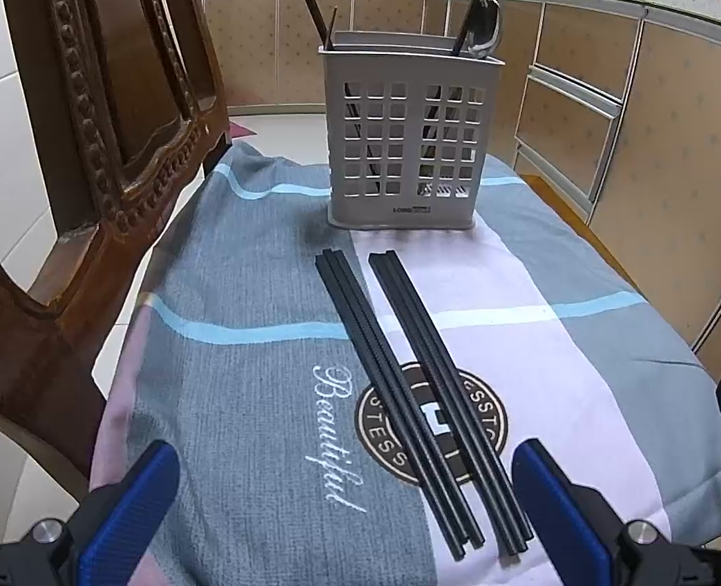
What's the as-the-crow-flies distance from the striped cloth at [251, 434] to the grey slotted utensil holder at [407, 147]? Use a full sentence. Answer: The real-world distance between the striped cloth at [251, 434] and the grey slotted utensil holder at [407, 147] is approximately 9.7 in.
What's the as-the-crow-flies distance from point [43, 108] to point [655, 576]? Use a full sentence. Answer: The real-world distance between point [43, 108] and point [655, 576] is approximately 10.5 in.
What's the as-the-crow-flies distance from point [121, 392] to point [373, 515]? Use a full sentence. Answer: The real-world distance between point [121, 392] and point [373, 515] is approximately 5.1 in.
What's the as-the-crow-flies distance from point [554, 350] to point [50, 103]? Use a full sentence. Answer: The real-world distance between point [554, 350] and point [50, 103] is approximately 12.7 in.
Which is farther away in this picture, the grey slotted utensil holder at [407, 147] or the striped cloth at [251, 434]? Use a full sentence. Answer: Of the grey slotted utensil holder at [407, 147] and the striped cloth at [251, 434], the camera is farther from the grey slotted utensil holder.
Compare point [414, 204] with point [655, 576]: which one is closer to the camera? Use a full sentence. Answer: Of point [414, 204] and point [655, 576], the camera is closer to point [655, 576].
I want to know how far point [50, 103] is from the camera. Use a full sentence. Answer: The image puts point [50, 103] at a depth of 5.8 in.
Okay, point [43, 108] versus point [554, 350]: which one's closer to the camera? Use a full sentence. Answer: Between point [554, 350] and point [43, 108], the nearer to the camera turns out to be point [43, 108].
